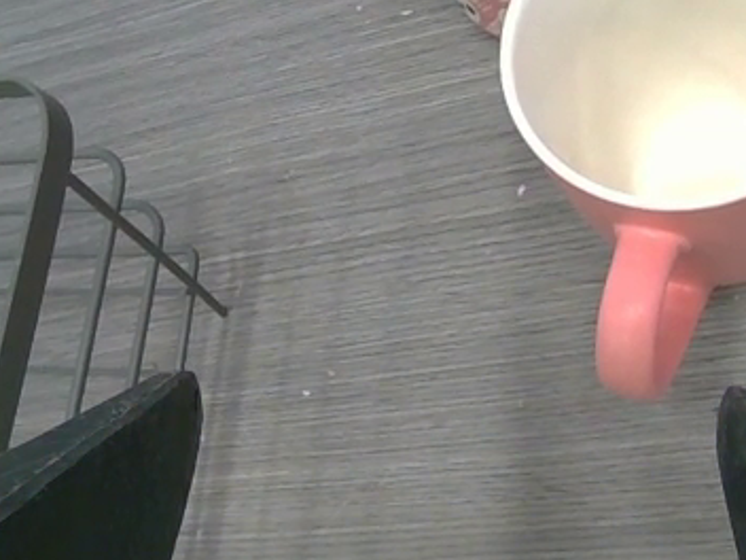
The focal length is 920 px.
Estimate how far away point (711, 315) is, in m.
0.284
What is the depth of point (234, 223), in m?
0.354
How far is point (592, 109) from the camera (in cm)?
25.6
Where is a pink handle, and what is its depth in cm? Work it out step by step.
Pixel: (653, 302)
Edges: (632, 398), (668, 232)
Size in the image = √((668 − 632)² + (398 − 232)²) = 170 px
Real size ≈ 3.8 cm
Depth = focal length × real size / size in the image = 920 × 3.8 / 170 = 20.6 cm
